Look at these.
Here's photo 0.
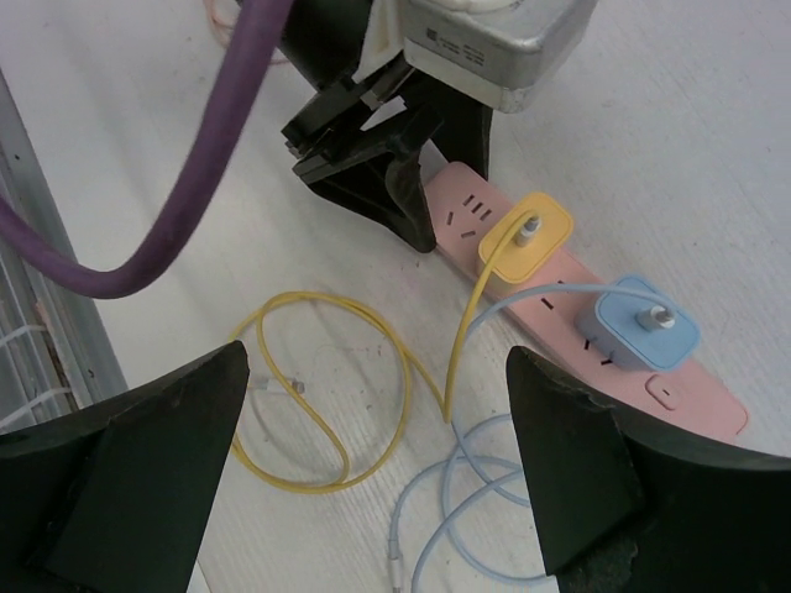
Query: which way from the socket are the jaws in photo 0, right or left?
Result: left
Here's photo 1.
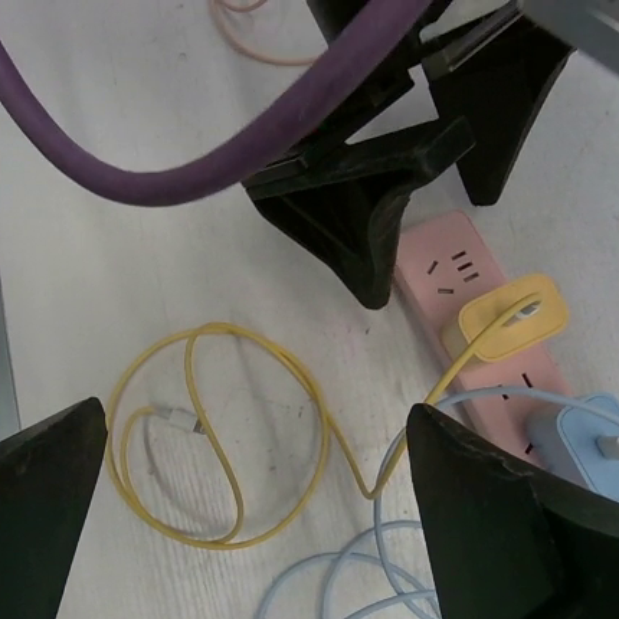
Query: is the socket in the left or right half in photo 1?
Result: right
